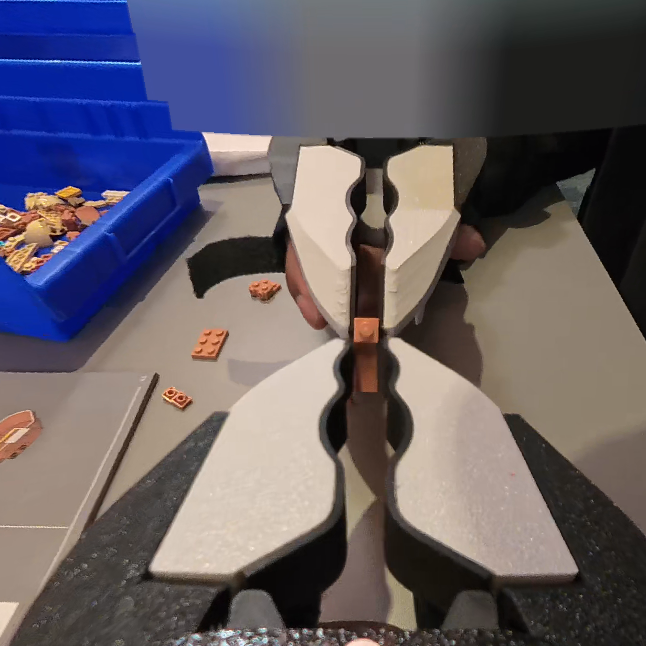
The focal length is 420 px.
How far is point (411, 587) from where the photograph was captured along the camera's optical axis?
67mm

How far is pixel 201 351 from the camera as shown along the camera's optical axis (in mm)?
271

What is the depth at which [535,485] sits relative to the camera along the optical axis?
70mm

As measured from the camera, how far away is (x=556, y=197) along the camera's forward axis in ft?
1.198

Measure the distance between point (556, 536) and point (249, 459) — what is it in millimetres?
56

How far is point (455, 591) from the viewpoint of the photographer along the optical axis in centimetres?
5.9

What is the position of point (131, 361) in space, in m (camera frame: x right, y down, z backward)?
(-0.116, 0.028, -0.276)

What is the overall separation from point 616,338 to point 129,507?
27.4cm

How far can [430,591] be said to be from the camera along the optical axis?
0.063 meters

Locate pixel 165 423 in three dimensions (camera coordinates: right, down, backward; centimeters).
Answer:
(-8.5, 5.8, -23.7)

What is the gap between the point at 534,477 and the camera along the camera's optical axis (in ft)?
0.235

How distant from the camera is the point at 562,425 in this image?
20.3 centimetres

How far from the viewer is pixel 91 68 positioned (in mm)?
380

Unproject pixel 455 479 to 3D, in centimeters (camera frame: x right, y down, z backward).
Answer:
(2.5, 2.9, -7.3)
